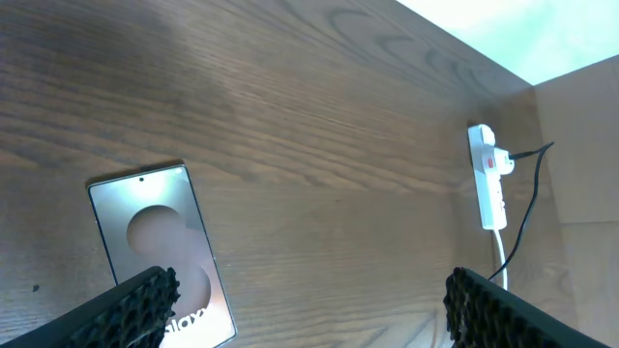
Which lies at a shorter distance from the camera: the phone located at <155, 232> or pixel <536, 201>? Answer: the phone located at <155, 232>
I need to know: is pixel <89, 293> nearer the camera than pixel <540, 20> is? Yes or no? Answer: yes
Is pixel <602, 162> nearer the camera than pixel <270, 271> is? Yes or no? Answer: no
